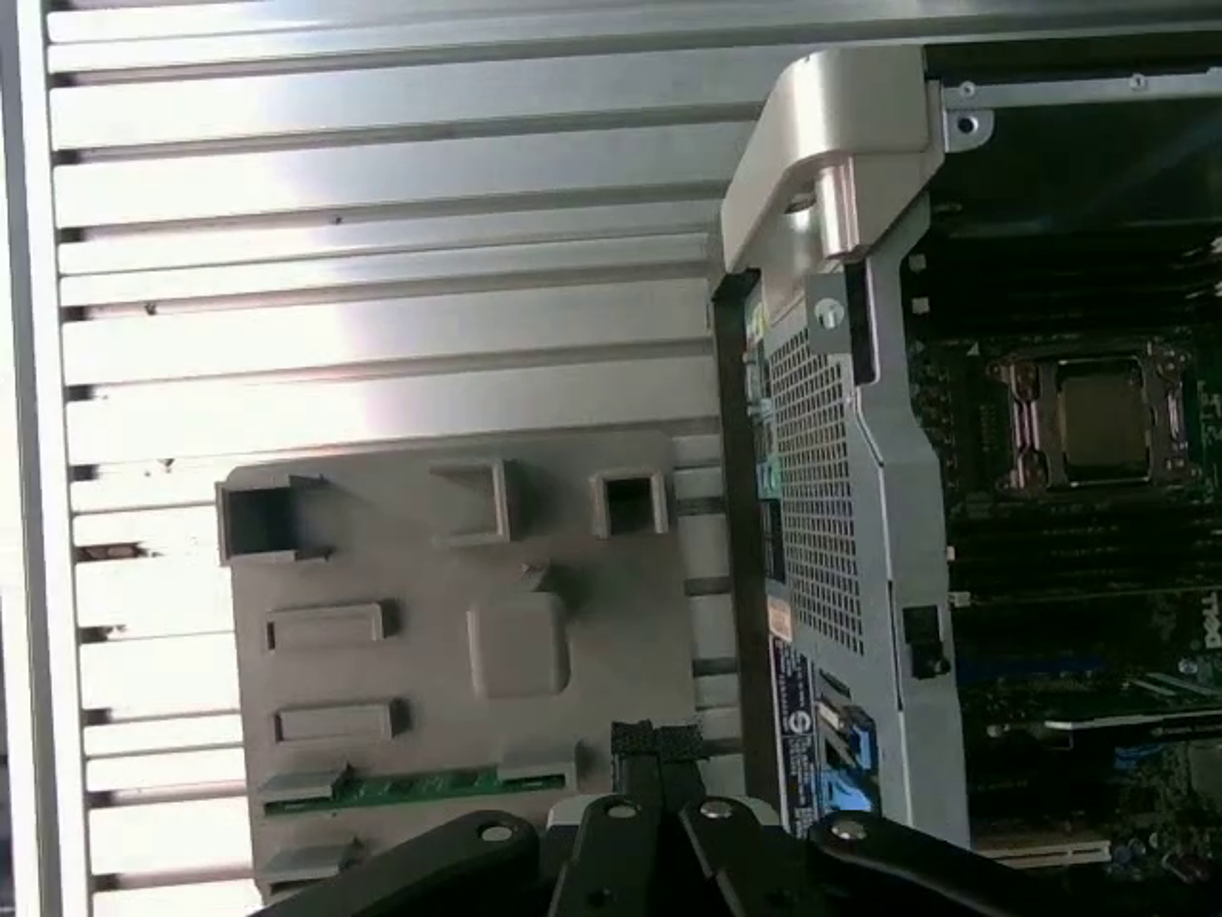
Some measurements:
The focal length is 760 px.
the grey holder block @ [631, 495] width estimate: 3.2 cm
